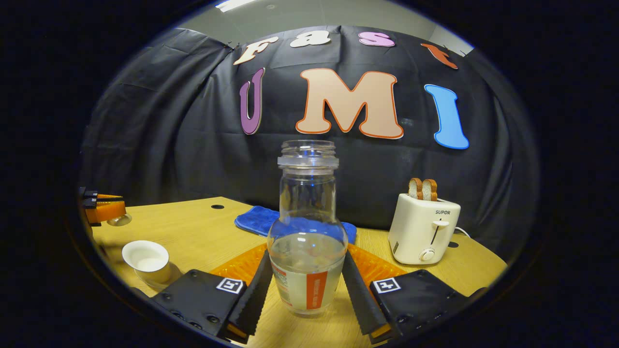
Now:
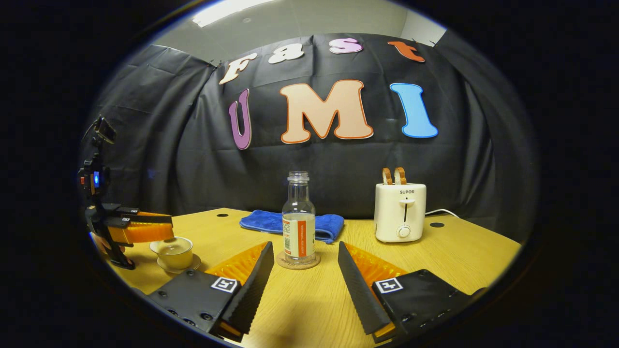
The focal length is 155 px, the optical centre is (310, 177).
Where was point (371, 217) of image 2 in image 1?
[386, 229]
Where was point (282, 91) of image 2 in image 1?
[303, 74]
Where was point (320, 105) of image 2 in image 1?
[346, 94]
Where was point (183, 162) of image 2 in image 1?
[183, 143]
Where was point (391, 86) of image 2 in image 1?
[426, 87]
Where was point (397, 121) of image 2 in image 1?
[430, 126]
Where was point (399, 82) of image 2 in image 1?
[433, 84]
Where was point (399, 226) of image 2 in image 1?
[424, 249]
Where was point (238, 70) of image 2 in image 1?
[255, 52]
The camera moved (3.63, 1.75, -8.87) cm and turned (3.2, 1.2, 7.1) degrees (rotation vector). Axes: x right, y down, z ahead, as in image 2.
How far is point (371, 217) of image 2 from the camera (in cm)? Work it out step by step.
Match in image 1: (386, 229)
Lens distortion: too large to triangulate
Depth ≈ 55.8 cm
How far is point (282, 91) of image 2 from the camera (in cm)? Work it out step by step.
Match in image 1: (303, 74)
Lens distortion: too large to triangulate
Depth ≈ 63.2 cm
